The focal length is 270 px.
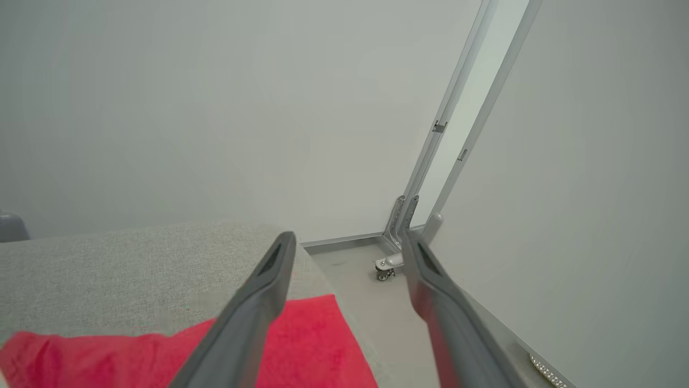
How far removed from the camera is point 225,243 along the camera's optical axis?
30.9cm

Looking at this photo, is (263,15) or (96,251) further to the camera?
(263,15)

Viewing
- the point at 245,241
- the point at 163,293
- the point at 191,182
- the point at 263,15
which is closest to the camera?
the point at 163,293

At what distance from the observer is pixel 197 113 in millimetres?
498

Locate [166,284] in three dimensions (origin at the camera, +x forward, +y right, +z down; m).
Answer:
(0.240, -0.162, 0.064)

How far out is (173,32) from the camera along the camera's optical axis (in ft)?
1.371

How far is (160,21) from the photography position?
40.4cm

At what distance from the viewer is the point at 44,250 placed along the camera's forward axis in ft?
0.772

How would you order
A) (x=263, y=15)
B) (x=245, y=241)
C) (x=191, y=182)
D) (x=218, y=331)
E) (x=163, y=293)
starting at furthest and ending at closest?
(x=191, y=182)
(x=263, y=15)
(x=245, y=241)
(x=163, y=293)
(x=218, y=331)

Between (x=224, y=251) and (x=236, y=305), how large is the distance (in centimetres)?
24.7

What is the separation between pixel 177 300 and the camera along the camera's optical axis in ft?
0.753

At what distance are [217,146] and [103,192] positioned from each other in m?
0.227

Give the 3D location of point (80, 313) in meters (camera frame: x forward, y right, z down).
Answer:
(0.196, -0.202, 0.076)

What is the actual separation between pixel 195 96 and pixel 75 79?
0.168m

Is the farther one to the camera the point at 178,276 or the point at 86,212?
the point at 86,212

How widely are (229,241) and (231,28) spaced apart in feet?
1.244

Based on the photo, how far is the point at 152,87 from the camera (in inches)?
17.37

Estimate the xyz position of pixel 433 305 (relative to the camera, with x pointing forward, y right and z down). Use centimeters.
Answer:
(7.7, 2.6, 2.6)

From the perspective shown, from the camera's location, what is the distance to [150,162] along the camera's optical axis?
50.3 centimetres

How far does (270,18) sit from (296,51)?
6.9 centimetres

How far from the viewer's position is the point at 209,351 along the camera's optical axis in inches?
2.37

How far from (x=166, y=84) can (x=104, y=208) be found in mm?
273

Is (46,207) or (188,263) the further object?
(46,207)
